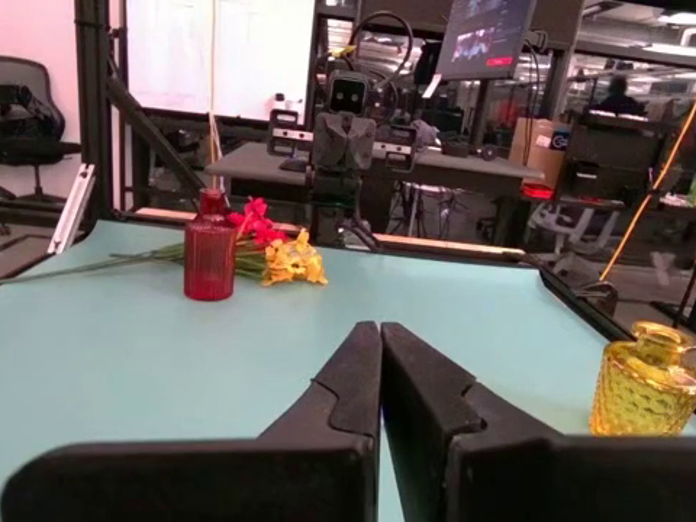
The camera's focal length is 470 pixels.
- Which is closest to the camera between the spot at (666, 176) and the spot at (257, 251)?
- The spot at (257, 251), it seems.
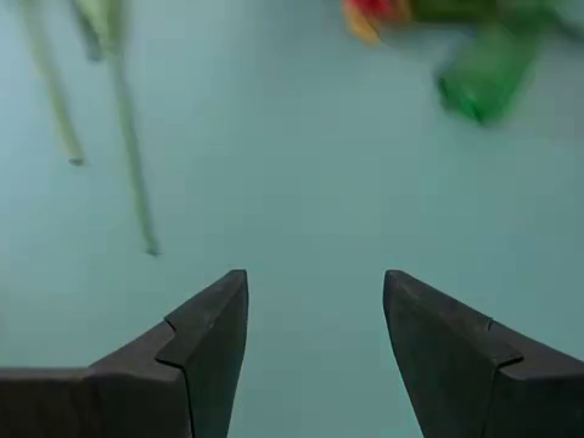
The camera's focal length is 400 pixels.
- Which is closest to the camera between the spot at (263, 324) and the spot at (105, 123)?
- The spot at (263, 324), it seems.
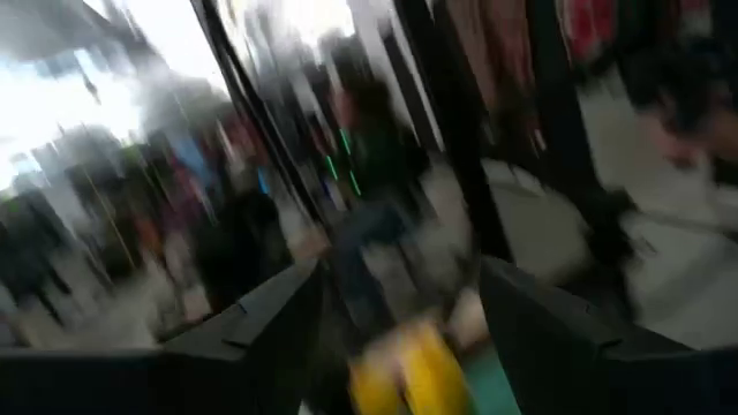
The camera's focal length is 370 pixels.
- Which is closest to the camera between the spot at (490, 310) and the spot at (626, 336)?
- The spot at (626, 336), it seems.
